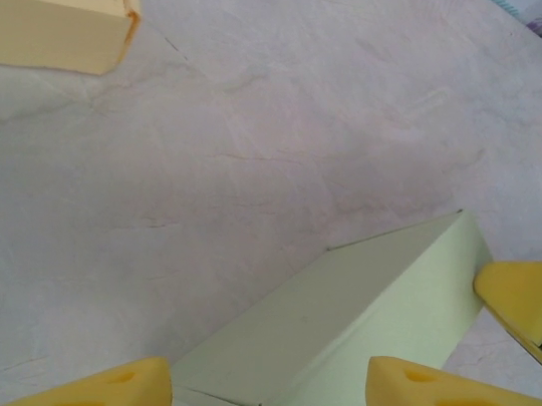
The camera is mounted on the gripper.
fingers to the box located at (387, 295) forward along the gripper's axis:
5.4 cm
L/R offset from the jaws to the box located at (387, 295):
4.5 cm to the right
